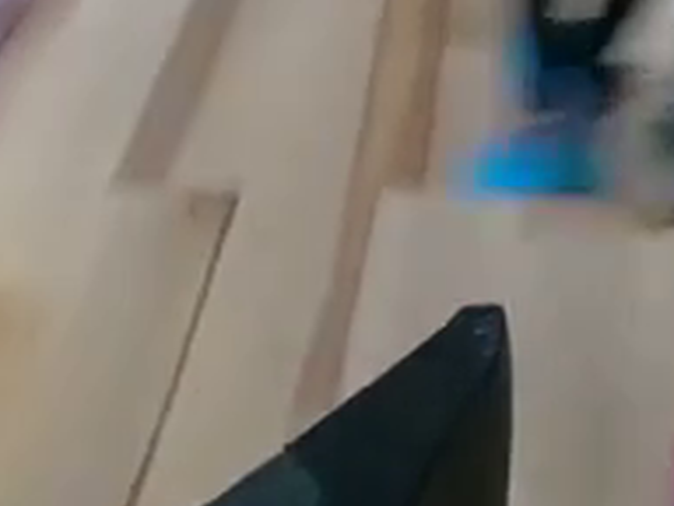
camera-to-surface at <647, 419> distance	28.6 centimeters.
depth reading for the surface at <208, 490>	29.5 centimeters.
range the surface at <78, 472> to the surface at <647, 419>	14.2 centimeters.
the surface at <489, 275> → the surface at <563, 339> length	3.1 centimeters.
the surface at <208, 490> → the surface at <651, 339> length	12.0 centimeters.
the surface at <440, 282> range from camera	32.8 centimeters.
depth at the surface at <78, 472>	30.4 centimeters.
